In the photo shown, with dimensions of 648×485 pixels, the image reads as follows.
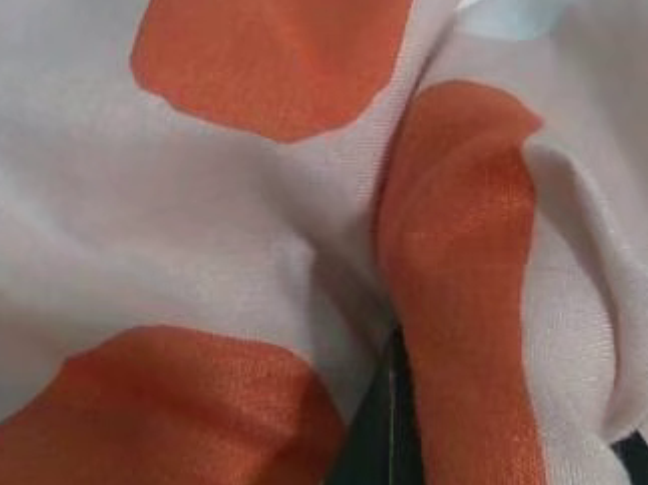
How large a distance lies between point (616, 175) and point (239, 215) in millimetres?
44

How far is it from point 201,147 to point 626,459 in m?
0.057

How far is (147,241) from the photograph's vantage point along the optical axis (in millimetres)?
98

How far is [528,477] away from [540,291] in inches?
0.68

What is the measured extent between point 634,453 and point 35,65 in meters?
0.078

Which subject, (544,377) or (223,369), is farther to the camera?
(223,369)

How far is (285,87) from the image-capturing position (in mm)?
97

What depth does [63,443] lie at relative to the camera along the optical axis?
10.0cm

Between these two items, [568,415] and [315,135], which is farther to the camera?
[315,135]

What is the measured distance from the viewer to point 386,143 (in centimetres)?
10.0

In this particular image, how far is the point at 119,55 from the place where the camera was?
0.320 ft

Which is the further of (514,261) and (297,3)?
(297,3)

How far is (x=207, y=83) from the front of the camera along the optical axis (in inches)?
3.78

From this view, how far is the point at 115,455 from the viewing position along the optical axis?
0.325 ft

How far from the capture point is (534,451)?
65 millimetres

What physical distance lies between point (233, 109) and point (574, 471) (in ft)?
0.181

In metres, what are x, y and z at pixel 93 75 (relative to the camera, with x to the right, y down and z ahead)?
(-0.026, -0.019, 0.096)

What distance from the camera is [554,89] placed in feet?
0.318

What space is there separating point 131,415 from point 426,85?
2.16 inches

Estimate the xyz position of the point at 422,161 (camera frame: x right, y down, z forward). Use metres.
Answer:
(0.011, -0.009, 0.093)

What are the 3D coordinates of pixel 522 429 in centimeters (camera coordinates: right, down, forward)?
(1.7, 1.6, 6.6)
